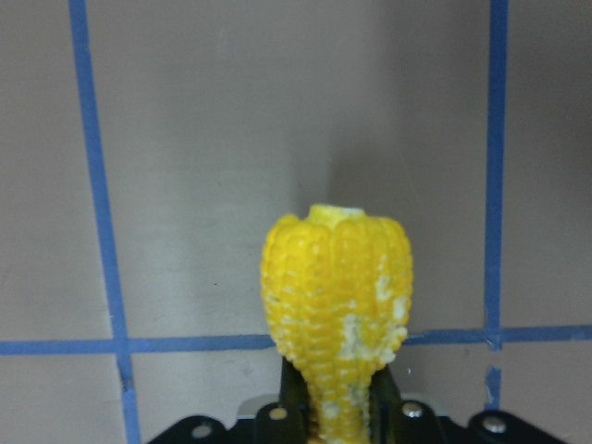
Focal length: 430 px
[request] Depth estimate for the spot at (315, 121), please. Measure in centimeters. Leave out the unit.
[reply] 26.3
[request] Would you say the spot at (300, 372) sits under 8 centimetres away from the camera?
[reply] no
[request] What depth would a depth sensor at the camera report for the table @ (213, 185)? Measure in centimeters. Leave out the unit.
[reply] 27.2
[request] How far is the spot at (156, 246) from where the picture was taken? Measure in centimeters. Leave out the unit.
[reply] 27.9
